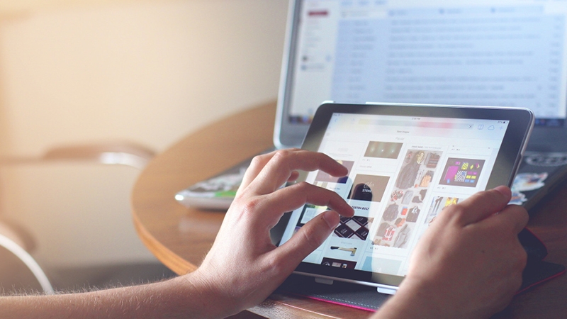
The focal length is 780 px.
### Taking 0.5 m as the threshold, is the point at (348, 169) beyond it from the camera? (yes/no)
yes

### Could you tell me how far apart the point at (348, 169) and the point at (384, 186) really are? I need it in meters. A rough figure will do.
They're about 0.04 m apart.

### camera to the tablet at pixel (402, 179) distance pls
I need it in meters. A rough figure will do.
0.63 m.

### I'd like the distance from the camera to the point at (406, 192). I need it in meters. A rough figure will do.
Maybe 0.62 m.

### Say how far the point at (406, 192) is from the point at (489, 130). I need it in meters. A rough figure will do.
roughly 0.08 m

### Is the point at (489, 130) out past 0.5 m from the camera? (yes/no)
yes

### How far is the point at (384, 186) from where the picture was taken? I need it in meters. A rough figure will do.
Depth: 0.63 m.

